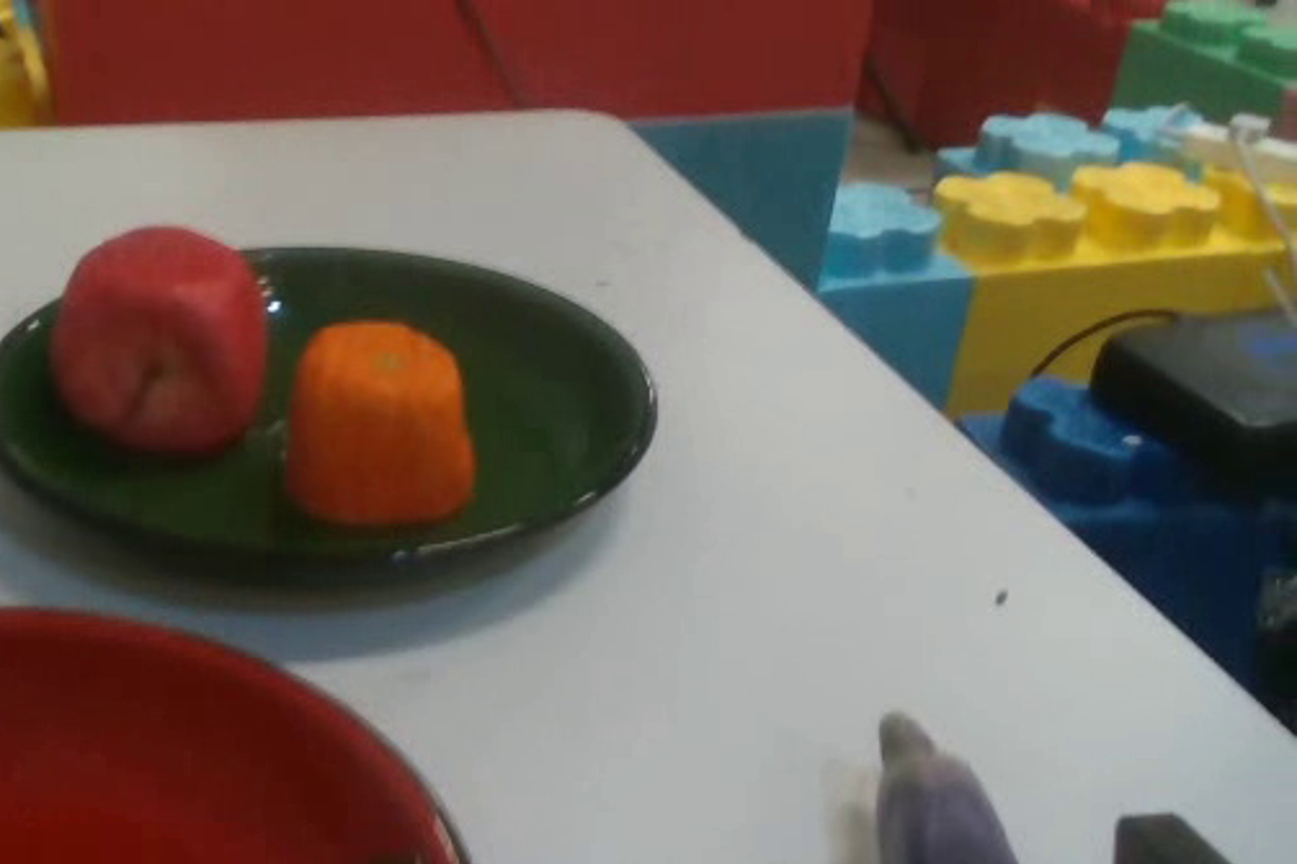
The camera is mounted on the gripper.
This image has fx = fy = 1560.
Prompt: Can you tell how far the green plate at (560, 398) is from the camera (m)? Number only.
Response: 0.562

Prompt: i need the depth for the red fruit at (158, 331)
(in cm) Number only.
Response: 49.9

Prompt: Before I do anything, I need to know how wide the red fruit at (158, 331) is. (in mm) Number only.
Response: 69

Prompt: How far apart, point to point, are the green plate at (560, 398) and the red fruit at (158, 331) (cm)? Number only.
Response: 14.6

